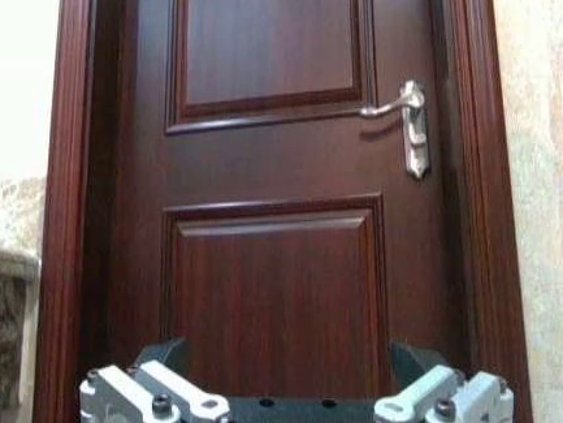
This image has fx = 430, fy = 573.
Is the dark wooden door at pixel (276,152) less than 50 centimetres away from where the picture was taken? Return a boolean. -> False
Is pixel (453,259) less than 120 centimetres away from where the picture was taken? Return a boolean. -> True
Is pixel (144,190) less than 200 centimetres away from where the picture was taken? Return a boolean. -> True
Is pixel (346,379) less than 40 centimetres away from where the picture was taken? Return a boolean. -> False
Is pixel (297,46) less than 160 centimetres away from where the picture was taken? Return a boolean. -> True
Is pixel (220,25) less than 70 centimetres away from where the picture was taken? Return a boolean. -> False
